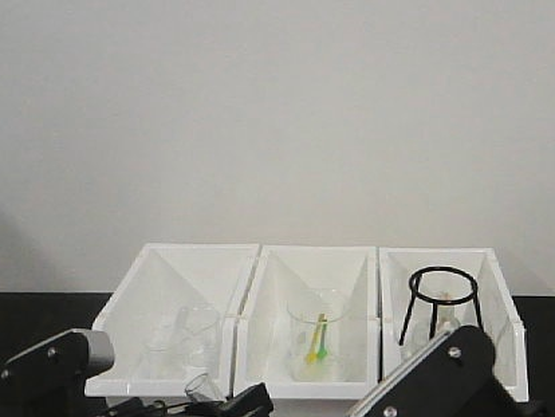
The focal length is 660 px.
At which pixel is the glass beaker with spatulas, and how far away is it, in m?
(317, 339), 0.815 m
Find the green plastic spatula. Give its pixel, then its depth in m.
(322, 353), 0.828 m
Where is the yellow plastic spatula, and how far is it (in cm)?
(313, 354), 82.4 cm
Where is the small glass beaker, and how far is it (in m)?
(173, 338), 0.879 m
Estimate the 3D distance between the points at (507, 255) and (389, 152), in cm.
23.2
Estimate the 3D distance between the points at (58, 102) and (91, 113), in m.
0.045
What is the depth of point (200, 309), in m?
0.920
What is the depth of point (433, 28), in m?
0.833
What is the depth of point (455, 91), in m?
0.862
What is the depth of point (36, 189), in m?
0.938
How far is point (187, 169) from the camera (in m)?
0.911
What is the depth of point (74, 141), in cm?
90.7
